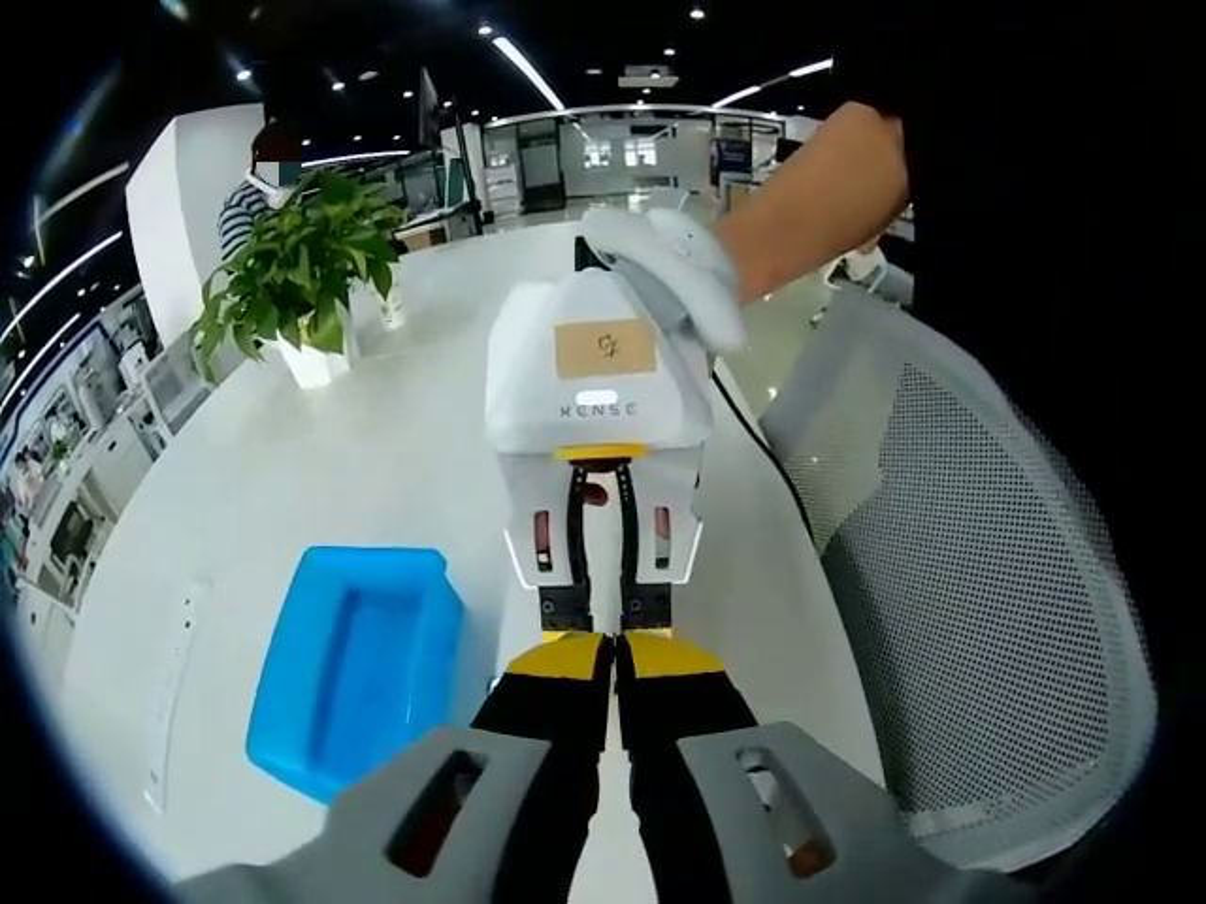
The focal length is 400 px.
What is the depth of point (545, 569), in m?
0.165
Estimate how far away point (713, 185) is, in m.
4.860
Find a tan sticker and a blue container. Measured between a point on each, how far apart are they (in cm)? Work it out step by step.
Tan sticker: at (600, 347), depth ≈ 11.6 cm
Blue container: at (358, 677), depth ≈ 19.7 cm
Gap in the image plane ≈ 24.7 cm
Depth gap = 19.7 − 11.6 = 8.1 cm
Distance = √(gap in the image plane² + depth gap²) = √(24.7² + 8.1²) = 26.0 cm
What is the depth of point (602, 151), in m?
4.636
